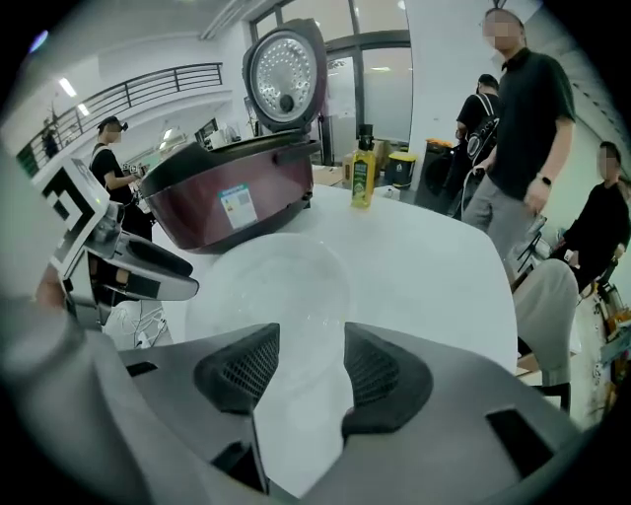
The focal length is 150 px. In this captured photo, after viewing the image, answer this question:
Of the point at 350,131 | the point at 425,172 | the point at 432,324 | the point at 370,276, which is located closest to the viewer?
the point at 432,324

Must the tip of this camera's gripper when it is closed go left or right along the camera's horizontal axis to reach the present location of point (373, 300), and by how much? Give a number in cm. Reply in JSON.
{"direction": "right", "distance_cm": 9.3}

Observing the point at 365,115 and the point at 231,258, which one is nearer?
the point at 231,258

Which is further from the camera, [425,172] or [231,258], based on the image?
[425,172]

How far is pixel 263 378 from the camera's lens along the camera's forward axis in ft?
0.253

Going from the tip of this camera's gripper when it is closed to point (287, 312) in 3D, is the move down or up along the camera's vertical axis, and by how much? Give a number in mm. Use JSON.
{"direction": "down", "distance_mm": 33}

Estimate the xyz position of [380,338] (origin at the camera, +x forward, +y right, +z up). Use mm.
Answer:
(76, 39, -52)

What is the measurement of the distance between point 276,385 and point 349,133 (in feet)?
11.544

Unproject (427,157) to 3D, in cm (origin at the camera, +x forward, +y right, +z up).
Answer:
(135.7, 137.6, 111.5)

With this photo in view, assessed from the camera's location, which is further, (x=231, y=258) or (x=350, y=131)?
(x=350, y=131)

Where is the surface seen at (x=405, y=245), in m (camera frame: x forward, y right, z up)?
(0.271, 0.186, 0.010)

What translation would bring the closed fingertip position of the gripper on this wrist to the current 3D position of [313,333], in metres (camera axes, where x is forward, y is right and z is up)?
(0.065, 0.007, -0.052)

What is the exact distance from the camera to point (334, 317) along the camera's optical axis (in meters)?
0.184

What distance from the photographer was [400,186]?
6.865 ft

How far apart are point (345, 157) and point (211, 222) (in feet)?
8.214

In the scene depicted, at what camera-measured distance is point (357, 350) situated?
8.6cm

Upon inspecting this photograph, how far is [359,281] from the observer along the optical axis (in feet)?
0.734

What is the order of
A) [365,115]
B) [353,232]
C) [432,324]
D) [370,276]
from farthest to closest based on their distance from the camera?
[365,115]
[353,232]
[370,276]
[432,324]

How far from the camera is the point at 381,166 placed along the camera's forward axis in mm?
2405

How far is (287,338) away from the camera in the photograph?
6.68 inches

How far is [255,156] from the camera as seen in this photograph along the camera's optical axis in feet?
0.599

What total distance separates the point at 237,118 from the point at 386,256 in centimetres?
491.7

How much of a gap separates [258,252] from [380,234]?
0.247 metres

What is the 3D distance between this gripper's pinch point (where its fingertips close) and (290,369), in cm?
9.0

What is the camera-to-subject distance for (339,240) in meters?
0.299

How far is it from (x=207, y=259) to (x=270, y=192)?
0.743 feet

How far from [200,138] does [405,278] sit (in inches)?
257.87
